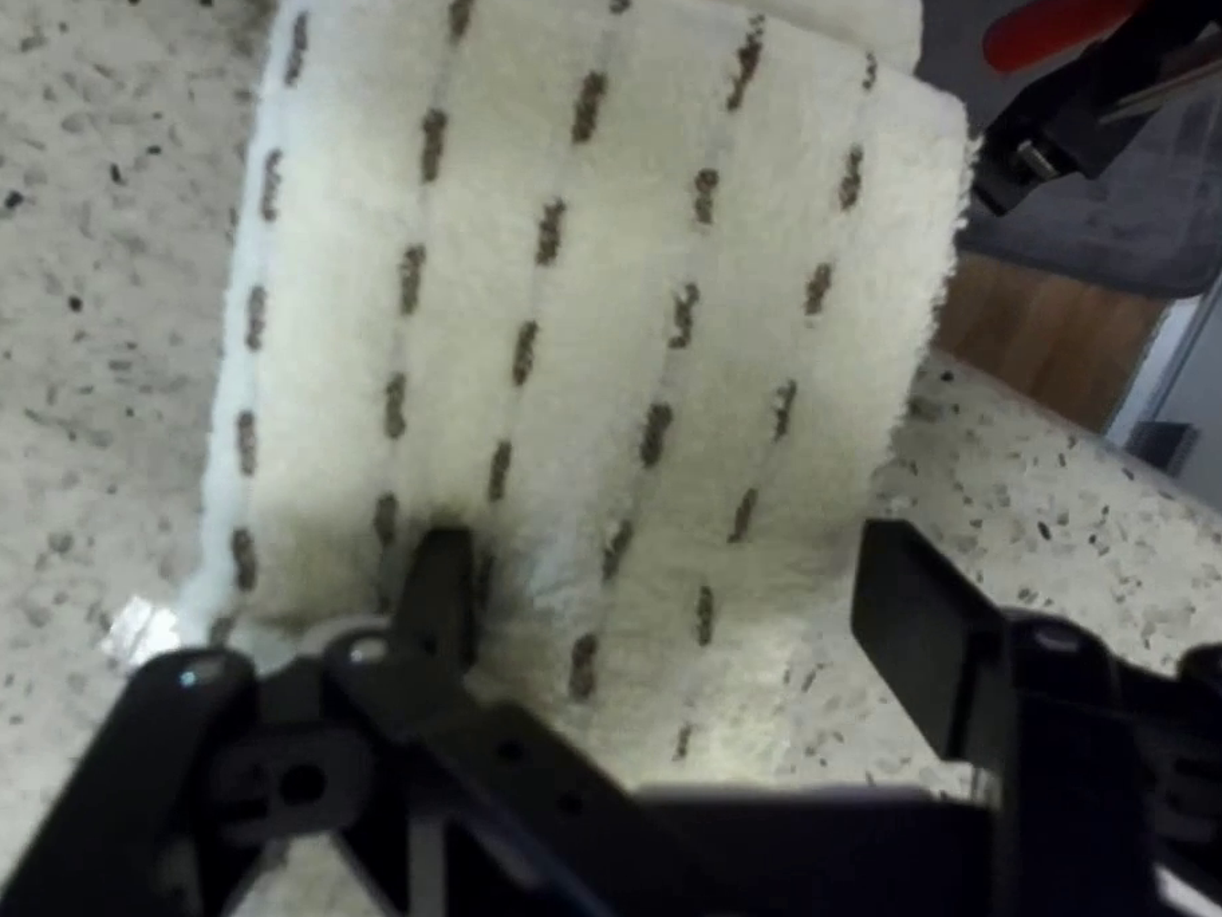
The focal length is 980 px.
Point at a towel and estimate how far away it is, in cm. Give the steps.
Location: (608, 177)
Opposite edges: (229, 280), (900, 411)
Span in pixels = sqrt((900 - 229)**2 + (411 - 280)**2) = 684 px
True span ~ 10.7 cm
Distance = focal length * true span / span in pixels = 980 * 10.7 / 684 = 15.3 cm
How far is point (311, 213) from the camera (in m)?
0.140
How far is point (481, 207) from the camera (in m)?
0.141
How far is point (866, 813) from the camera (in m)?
0.094
